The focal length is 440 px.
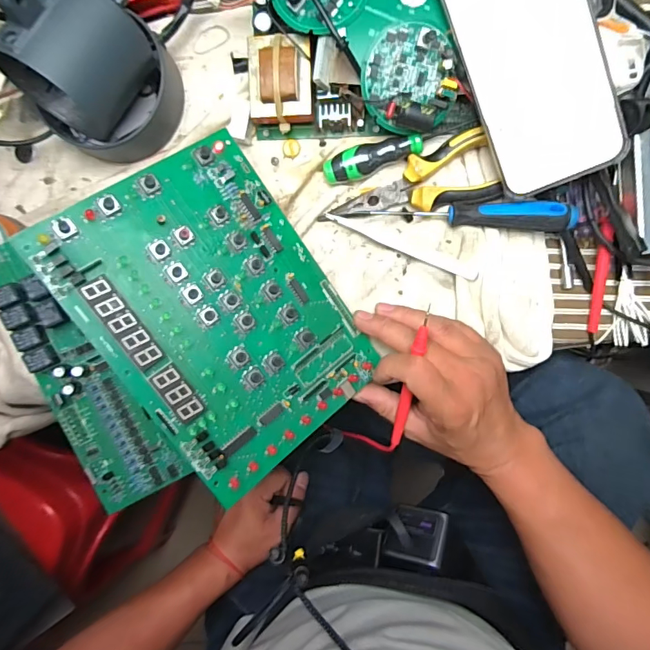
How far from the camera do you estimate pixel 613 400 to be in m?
0.371

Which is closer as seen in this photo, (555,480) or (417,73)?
(417,73)

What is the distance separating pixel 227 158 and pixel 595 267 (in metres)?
0.299

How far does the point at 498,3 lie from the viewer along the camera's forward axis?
294 mm

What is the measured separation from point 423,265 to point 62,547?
0.630 metres

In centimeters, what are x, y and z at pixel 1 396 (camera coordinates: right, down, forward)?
(-28.7, 6.3, 38.9)

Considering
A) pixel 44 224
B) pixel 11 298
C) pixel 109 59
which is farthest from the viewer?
pixel 11 298

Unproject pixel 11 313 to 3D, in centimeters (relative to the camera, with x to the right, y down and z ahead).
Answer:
(-23.2, -0.9, 32.6)

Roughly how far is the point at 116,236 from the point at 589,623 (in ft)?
1.453

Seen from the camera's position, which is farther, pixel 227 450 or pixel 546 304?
pixel 546 304

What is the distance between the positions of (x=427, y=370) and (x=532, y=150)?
17.8cm

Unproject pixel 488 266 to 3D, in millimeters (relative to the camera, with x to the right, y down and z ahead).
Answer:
(128, -46, 343)

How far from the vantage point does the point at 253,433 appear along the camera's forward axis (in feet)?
1.017

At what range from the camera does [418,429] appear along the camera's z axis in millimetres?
348

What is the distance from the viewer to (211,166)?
0.313 meters

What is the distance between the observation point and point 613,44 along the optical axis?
283mm

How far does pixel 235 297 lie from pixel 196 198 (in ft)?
0.243

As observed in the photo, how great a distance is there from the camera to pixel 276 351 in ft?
1.054

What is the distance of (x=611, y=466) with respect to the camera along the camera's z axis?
363mm

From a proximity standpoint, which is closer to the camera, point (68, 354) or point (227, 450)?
point (227, 450)

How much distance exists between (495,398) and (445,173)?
0.598ft

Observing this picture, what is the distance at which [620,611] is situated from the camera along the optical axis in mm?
321

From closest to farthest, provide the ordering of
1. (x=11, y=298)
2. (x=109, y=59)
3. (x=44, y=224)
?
(x=44, y=224)
(x=109, y=59)
(x=11, y=298)
